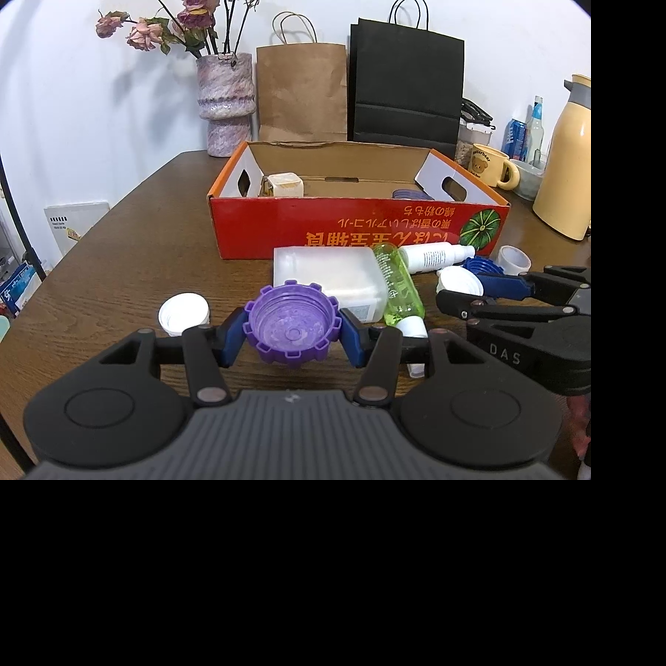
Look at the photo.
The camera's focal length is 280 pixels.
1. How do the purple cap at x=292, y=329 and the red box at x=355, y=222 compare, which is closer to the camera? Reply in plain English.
The purple cap is closer.
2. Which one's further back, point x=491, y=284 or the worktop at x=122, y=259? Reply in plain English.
The farther one is the worktop at x=122, y=259.
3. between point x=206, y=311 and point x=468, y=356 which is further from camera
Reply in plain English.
It's point x=206, y=311.
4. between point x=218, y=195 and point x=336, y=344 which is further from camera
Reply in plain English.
That would be point x=218, y=195.
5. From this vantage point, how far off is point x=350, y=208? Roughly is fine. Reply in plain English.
Depth: 24 centimetres.
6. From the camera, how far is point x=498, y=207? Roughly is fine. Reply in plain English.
Depth: 24 centimetres.
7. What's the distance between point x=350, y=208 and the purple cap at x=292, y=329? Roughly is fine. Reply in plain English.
Around 14 centimetres.
